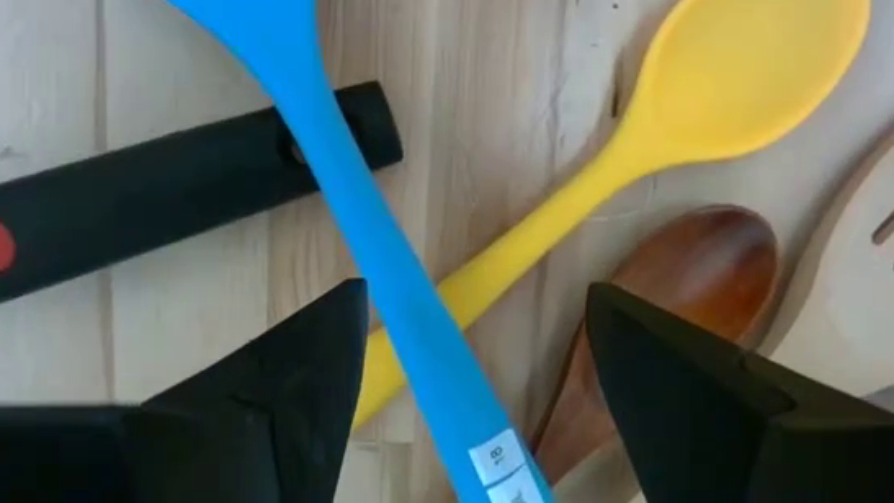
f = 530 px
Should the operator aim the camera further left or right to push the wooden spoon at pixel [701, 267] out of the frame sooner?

left

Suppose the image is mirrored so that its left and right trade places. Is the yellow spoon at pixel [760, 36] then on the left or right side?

left

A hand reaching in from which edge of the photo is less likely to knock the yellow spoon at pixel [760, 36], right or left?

left

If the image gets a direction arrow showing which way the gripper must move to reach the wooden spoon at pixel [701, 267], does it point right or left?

right

